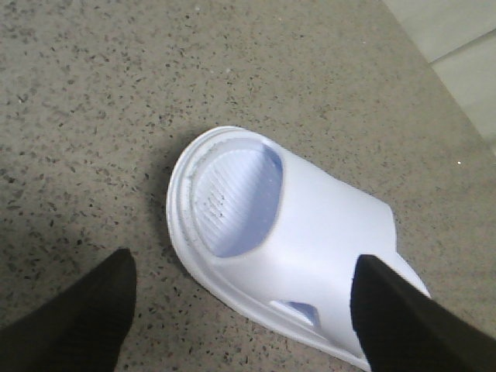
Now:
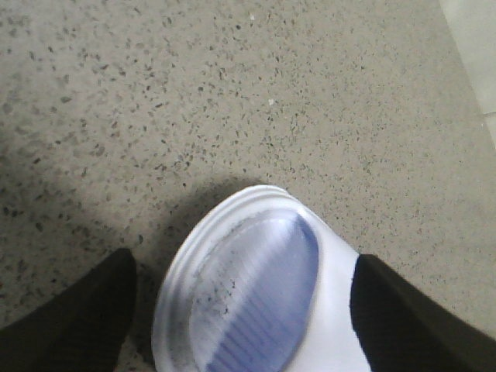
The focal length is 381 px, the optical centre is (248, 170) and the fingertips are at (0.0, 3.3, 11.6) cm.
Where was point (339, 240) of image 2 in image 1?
[305, 162]
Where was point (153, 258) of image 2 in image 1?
[159, 189]
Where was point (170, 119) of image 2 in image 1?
[149, 89]
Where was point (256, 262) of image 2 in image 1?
[238, 183]
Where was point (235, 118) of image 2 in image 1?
[200, 85]
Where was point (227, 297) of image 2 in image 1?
[219, 205]
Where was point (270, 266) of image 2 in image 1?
[249, 187]
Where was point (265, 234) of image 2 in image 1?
[240, 161]
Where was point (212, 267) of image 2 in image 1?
[202, 181]
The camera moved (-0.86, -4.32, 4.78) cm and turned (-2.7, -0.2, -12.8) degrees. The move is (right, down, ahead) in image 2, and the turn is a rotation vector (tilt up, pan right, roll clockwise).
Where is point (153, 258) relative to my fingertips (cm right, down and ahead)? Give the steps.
In image 1: (159, 189)
Lens distortion: small
With the camera's turn undone = (159, 189) rotated by (2.7, 0.2, 12.8) degrees = (160, 151)
Shift in y = 151 - 258 = -107 px
Pixels from centre = 151 - 170 = -19 px
Depth = (focal length * move down - pixels from centre * move ahead) / shift = (381 * (-4.32) - (-19) * 4.78) / (-107) = (-1645.92 - (-90.82)) / (-107) = -1555.1 / (-107) = 14.5 cm
Right of the camera = (x - centre x) * depth / focal length = (153 - 248) * 14.5 / 381 = -3.6 cm
Down from the camera = (y - centre y) * depth / focal length = (258 - 170) * 14.5 / 381 = 3.3 cm
Offset = (right, down, depth) - fingertips = (-3.6, 3.3, 14.5) - (0.0, 3.3, 11.6) = (-3.6, 0.0, 2.9) cm
Would closing now pinch that exact spot? no
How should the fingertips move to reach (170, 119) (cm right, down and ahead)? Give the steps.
In image 1: (149, 89)
Lens distortion: small
With the camera's turn undone = (149, 89) rotated by (2.7, 0.2, 12.8) degrees = (172, 50)
Shift in y = 50 - 119 = -69 px
Pixels from centre = 50 - 170 = -120 px
Depth = (focal length * move down - pixels from centre * move ahead) / shift = (381 * (-4.32) - (-120) * 4.78) / (-69) = (-1645.92 - (-573.6)) / (-69) = -1072.32 / (-69) = 15.5 cm
Right of the camera = (x - centre x) * depth / focal length = (170 - 248) * 15.5 / 381 = -3.2 cm
Down from the camera = (y - centre y) * depth / focal length = (119 - 170) * 15.5 / 381 = -2.1 cm
Offset = (right, down, depth) - fingertips = (-3.2, -2.1, 15.5) - (0.0, 3.3, 11.6) = (-3.2, -5.4, 3.9) cm
Would closing now pinch that exact spot? no
